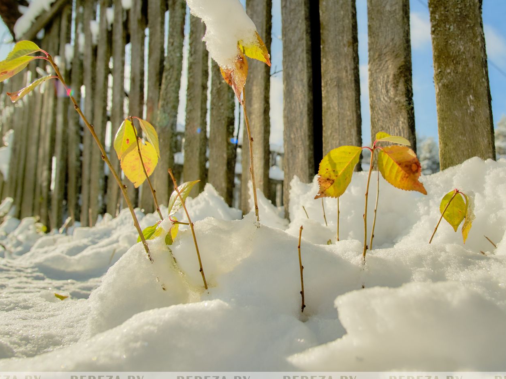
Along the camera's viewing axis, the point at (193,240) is 35.6 centimetres out.
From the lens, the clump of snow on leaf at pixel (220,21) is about 31.5 centimetres away.
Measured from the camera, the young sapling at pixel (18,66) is 32.4 centimetres away.
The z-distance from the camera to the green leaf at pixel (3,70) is 32.3 centimetres.
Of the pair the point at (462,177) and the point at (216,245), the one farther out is the point at (462,177).
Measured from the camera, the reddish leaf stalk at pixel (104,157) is 37.3 centimetres away.
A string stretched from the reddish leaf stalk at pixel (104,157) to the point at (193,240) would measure 9.9 centimetres.
